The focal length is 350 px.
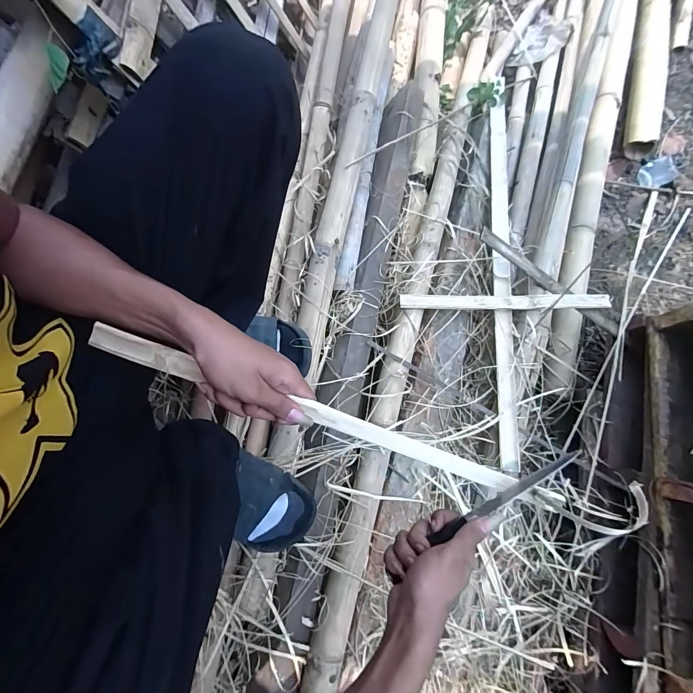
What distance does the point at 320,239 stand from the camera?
639mm

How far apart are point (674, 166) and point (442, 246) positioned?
32.48 inches

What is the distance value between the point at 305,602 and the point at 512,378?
510 mm

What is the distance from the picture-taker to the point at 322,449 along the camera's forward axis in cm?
56.2

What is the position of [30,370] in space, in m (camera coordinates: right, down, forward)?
(-0.231, 0.017, 0.256)

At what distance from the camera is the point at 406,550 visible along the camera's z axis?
1.153ft

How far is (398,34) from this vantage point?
36.83 inches

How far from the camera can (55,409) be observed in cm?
28.3

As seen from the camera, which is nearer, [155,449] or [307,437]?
[155,449]

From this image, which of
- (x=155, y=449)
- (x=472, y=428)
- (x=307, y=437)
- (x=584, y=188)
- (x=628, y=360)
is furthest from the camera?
(x=584, y=188)

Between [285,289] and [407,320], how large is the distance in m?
0.23

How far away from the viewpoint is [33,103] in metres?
0.46

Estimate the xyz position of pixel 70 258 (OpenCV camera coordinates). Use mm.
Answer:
(-244, -78, 309)

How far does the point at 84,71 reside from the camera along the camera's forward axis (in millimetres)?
454

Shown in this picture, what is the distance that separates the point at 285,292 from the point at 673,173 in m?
1.18

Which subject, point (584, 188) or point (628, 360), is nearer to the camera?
point (628, 360)

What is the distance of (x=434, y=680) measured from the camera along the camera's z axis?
529mm

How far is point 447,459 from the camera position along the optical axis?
359mm

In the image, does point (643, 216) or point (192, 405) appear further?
point (643, 216)

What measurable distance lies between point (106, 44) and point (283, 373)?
51.0cm

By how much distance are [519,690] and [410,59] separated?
1.43m

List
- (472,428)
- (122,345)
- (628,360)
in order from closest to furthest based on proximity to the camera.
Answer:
(122,345) < (472,428) < (628,360)

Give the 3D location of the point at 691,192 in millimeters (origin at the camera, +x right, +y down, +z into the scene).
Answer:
(996, -445, 1010)
